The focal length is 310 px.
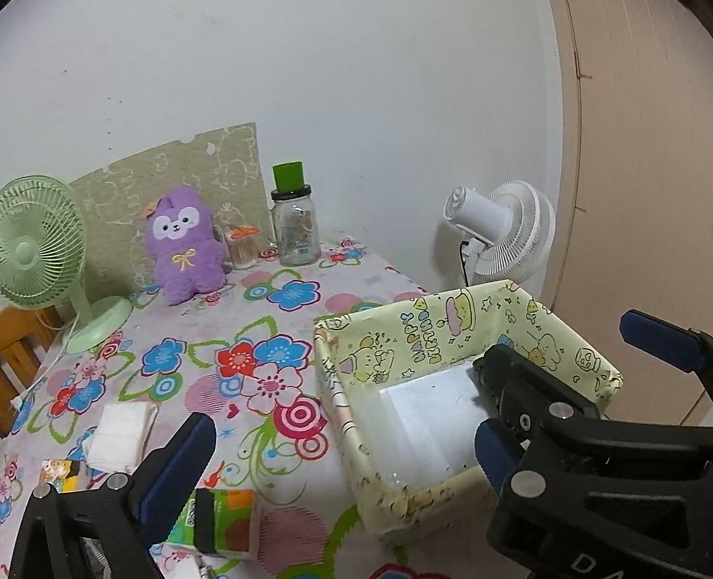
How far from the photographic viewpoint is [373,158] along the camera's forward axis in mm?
704

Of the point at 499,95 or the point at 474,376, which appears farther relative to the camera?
the point at 499,95

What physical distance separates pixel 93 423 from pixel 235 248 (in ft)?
1.322

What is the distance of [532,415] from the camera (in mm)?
71

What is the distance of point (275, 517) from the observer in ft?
0.618

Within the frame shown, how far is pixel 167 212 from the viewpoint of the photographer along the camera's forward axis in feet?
1.632

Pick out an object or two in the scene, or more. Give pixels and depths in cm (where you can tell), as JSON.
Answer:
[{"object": "white folded cloth", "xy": [121, 429], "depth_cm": 23.2}, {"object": "green cap", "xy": [289, 176], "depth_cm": 51.0}, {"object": "small toothpick holder", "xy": [242, 248], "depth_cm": 57.5}, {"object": "green fan", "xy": [35, 245]}, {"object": "box", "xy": [442, 327], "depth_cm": 27.3}, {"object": "purple plush", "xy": [185, 245], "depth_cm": 48.6}]

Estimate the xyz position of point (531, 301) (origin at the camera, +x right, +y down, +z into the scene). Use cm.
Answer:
(15.9, 0.7, 25.3)

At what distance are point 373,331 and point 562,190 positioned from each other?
1.142 metres

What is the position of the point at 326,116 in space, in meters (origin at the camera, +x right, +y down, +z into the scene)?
(-0.060, -0.384, 0.616)

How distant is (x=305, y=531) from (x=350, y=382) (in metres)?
0.134

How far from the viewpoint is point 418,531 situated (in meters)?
0.142

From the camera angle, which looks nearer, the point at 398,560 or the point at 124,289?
the point at 398,560

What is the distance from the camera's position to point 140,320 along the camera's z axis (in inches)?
18.14

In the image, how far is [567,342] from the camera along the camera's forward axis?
0.212 m

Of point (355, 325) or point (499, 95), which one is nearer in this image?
point (355, 325)

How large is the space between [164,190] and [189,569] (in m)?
0.631

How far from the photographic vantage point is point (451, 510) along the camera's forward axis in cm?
12.1
